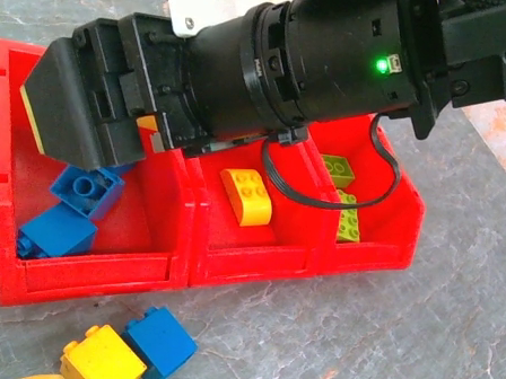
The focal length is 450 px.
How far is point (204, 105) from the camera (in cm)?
21.1
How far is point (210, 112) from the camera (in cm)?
21.1
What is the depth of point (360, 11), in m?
0.17
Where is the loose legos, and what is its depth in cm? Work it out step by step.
Location: (160, 343)
Endpoints: (137, 319), (176, 369)
Size in pixels = sqrt((176 - 137)**2 + (369 - 319)**2) = 63 px
True size ~ 4.2 cm
Distance = focal length * true size / size in pixels = 450 * 4.2 / 63 = 30.0 cm
